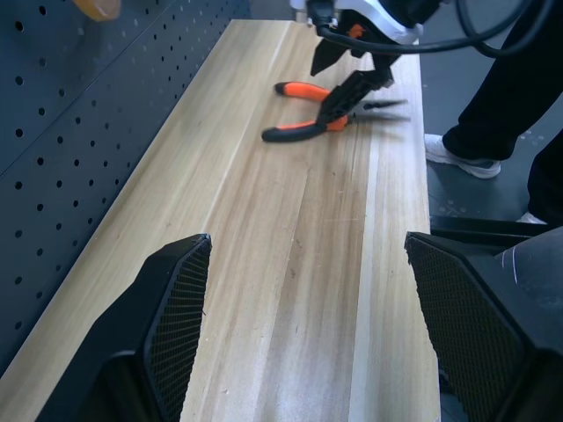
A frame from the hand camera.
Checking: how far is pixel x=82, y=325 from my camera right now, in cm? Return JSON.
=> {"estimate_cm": 25.7}
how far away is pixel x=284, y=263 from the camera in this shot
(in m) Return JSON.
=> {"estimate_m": 0.279}
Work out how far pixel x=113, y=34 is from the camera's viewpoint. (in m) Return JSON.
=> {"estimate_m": 0.295}
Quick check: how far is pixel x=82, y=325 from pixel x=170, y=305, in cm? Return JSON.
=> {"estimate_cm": 23.7}
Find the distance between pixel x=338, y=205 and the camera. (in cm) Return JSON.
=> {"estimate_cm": 31.1}
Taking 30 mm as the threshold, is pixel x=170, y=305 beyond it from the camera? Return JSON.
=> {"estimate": true}
